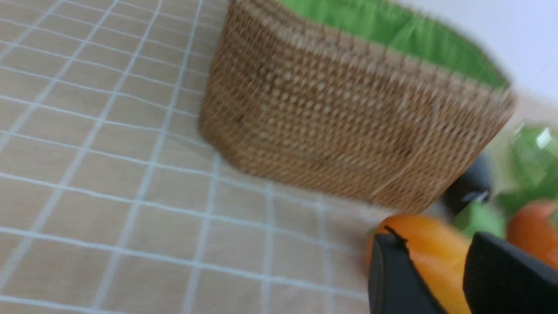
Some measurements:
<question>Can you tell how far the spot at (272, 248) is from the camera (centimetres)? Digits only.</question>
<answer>30.3</answer>
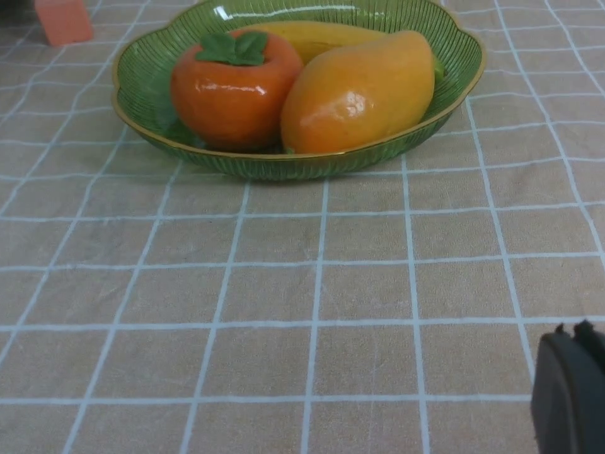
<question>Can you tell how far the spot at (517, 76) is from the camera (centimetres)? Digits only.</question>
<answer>42.0</answer>
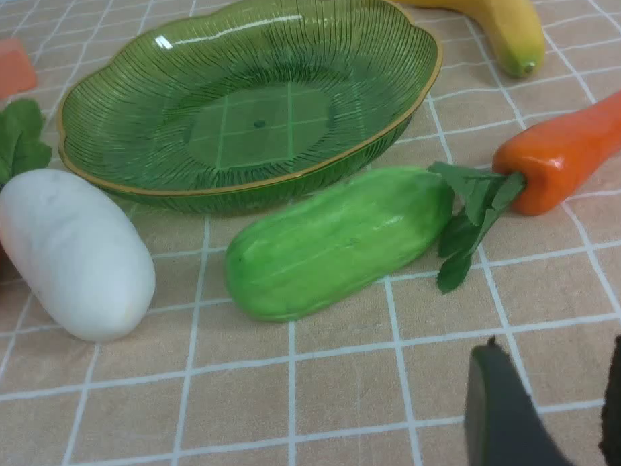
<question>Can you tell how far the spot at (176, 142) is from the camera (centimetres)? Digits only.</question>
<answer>42.5</answer>
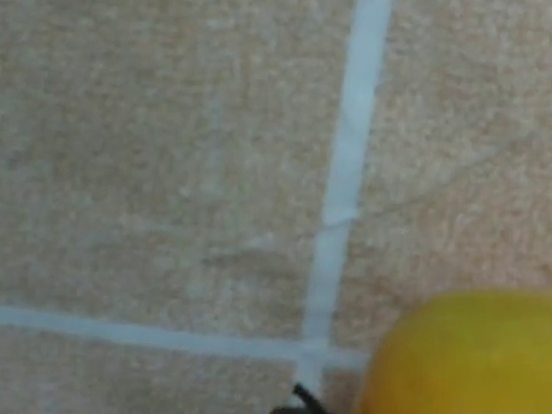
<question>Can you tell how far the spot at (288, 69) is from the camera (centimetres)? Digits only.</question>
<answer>10.7</answer>
